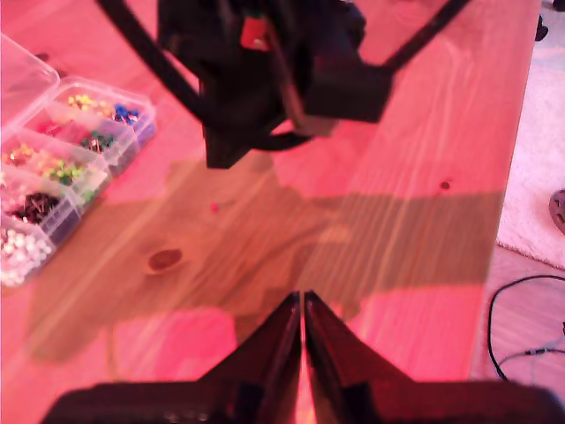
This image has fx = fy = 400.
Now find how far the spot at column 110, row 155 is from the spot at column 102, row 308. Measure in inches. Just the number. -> 3.2
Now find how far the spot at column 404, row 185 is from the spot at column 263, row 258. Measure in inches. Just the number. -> 3.9
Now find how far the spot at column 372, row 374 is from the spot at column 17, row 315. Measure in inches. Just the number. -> 6.7
